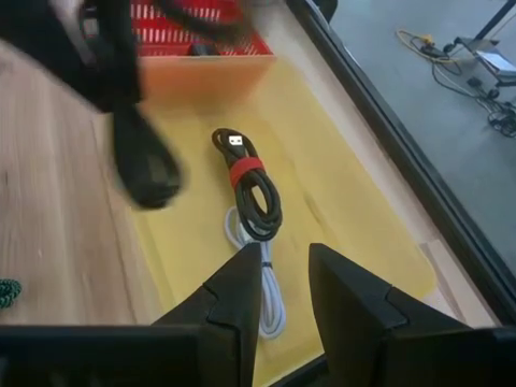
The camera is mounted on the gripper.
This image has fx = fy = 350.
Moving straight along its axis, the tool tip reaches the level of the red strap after nineteen centimetres.
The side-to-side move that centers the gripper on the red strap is two centimetres to the left.
